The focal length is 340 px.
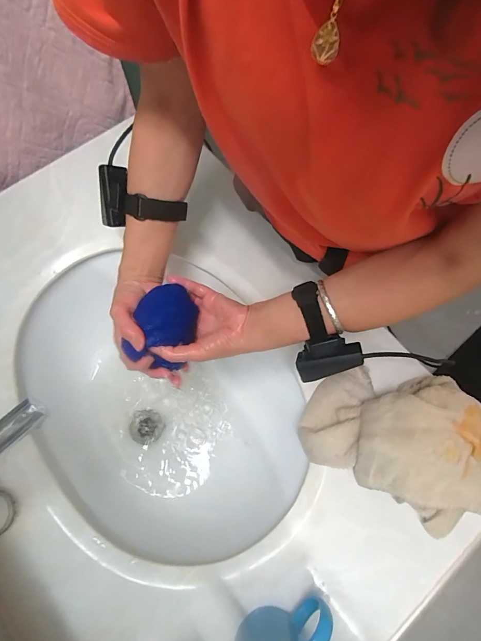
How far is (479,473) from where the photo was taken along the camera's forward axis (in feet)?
1.217

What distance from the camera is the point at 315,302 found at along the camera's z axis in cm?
34.7

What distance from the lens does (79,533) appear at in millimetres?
404

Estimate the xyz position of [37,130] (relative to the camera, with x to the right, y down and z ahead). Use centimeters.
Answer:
(-34.2, -31.9, 59.5)

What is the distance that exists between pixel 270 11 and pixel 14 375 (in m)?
0.511

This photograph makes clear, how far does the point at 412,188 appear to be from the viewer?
0.185m

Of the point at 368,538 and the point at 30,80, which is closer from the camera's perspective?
the point at 368,538

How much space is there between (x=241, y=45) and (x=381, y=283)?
0.219 meters

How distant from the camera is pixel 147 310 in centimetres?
39.4

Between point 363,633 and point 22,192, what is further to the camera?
point 22,192

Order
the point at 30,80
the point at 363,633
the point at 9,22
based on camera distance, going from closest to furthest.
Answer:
the point at 363,633 < the point at 9,22 < the point at 30,80

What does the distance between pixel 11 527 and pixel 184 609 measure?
0.774ft

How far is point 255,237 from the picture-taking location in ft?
1.755

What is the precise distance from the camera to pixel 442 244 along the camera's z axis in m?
0.283

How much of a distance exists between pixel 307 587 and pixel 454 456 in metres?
0.227

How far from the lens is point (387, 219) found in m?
0.214

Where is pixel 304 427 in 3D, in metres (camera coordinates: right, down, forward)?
(0.087, 0.146, 0.445)

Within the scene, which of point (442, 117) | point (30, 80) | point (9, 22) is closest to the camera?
point (442, 117)

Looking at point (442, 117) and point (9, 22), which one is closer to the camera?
point (442, 117)

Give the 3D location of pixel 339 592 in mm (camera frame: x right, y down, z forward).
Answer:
(116, 320, 372)

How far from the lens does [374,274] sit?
1.061 feet

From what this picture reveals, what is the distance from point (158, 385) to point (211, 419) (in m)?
0.117

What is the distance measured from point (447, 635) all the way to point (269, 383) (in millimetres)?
369
